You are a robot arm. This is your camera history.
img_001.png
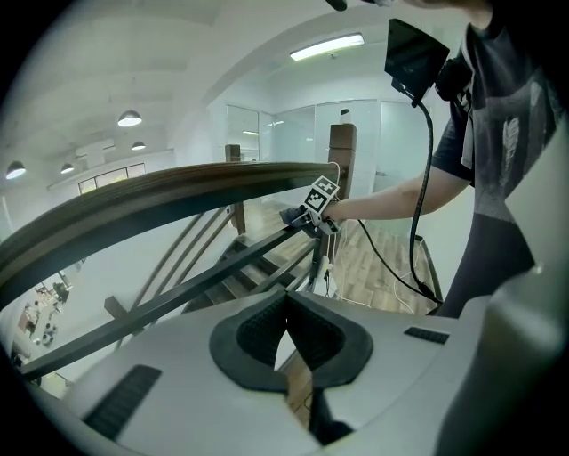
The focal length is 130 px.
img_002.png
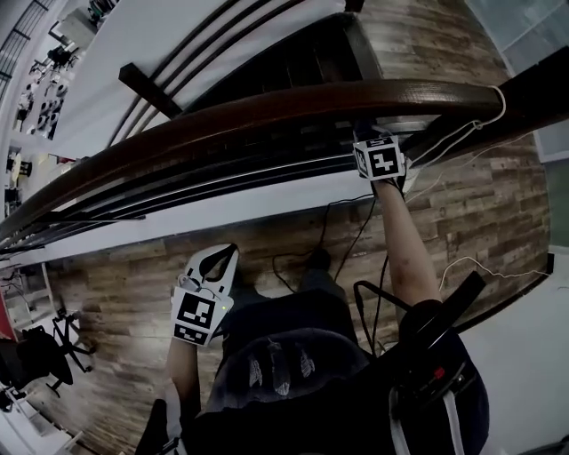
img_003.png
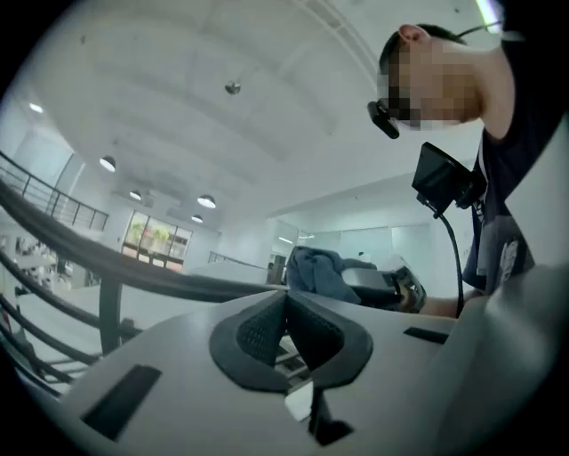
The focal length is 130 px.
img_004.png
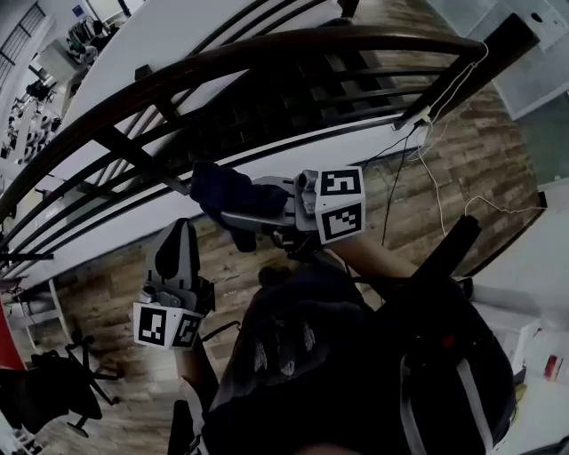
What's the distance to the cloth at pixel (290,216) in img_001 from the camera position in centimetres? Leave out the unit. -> 48
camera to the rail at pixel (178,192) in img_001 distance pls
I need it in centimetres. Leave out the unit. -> 16
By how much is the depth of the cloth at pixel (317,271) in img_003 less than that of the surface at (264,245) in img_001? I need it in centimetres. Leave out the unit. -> 26
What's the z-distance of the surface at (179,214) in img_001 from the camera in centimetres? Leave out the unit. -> 18
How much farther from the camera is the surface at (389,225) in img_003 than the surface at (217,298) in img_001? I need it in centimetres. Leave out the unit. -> 143
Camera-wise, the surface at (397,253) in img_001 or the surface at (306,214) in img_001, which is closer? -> surface at (306,214) in img_001
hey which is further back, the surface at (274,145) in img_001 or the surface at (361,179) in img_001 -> surface at (274,145) in img_001
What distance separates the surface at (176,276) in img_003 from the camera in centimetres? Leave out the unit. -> 30
